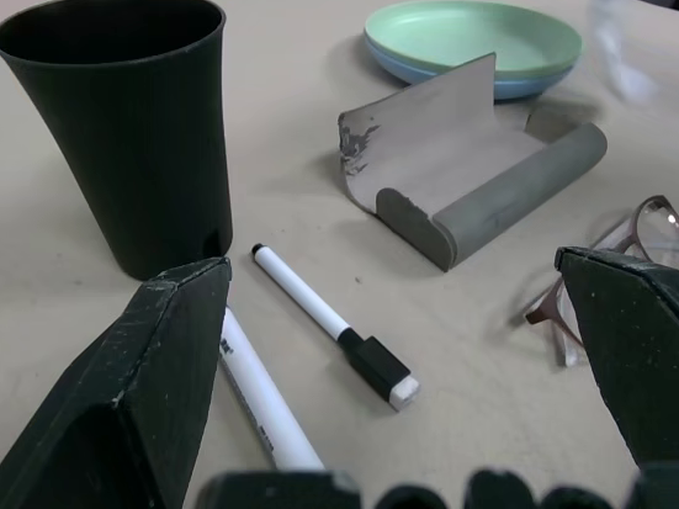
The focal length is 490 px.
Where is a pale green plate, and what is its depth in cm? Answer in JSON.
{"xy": [434, 35], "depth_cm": 45.7}
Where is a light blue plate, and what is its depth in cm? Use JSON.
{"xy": [505, 89], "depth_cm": 35.4}
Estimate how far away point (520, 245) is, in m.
0.25
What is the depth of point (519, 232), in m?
0.25
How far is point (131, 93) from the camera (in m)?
0.16
